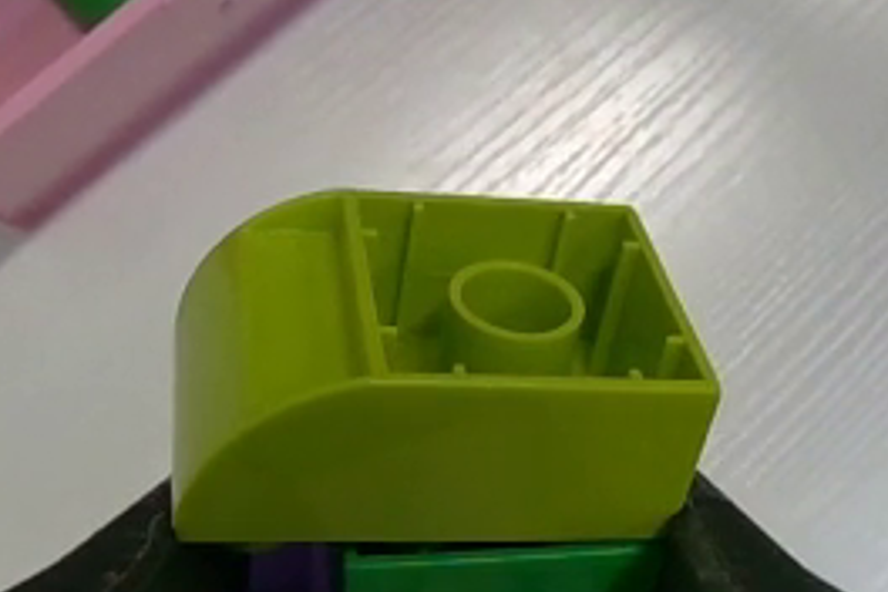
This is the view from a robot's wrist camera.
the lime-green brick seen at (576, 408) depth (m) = 0.114
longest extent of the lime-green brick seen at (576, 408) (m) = 0.050
